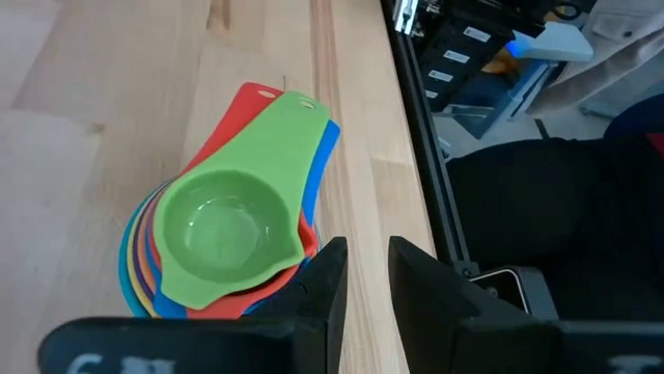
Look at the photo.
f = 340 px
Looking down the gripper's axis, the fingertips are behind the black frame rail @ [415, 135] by 228 mm.
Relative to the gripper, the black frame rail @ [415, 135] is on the right.
